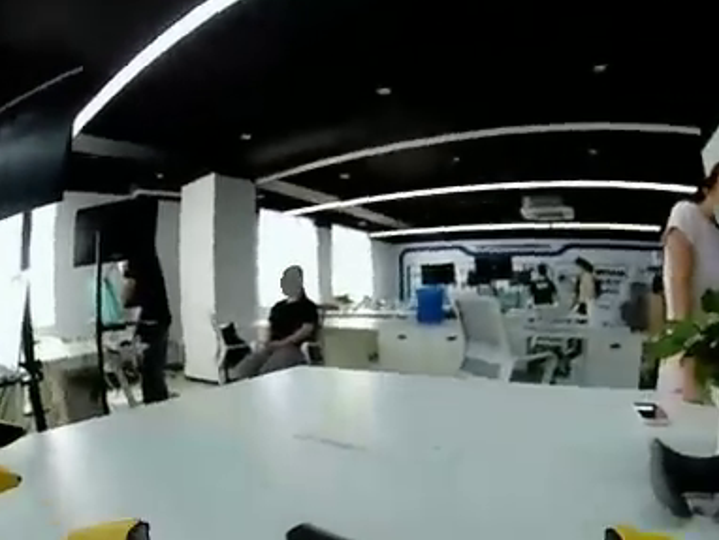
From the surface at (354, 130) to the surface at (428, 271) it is 230 centimeters.
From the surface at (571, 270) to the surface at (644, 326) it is 274 centimeters.
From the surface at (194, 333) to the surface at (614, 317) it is 421 centimeters.
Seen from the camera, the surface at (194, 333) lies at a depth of 416 centimeters.
